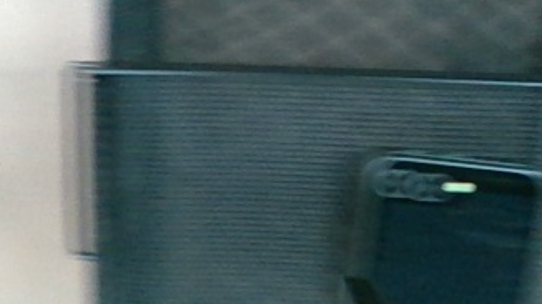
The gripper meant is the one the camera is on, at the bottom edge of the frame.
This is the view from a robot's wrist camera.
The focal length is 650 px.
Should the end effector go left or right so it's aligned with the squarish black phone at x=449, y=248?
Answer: Right, no doubt.
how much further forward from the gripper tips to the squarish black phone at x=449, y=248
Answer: About 98 mm, forward only.
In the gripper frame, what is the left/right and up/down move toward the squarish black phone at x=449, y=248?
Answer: The gripper should go 117 mm to the right and 31 mm down.
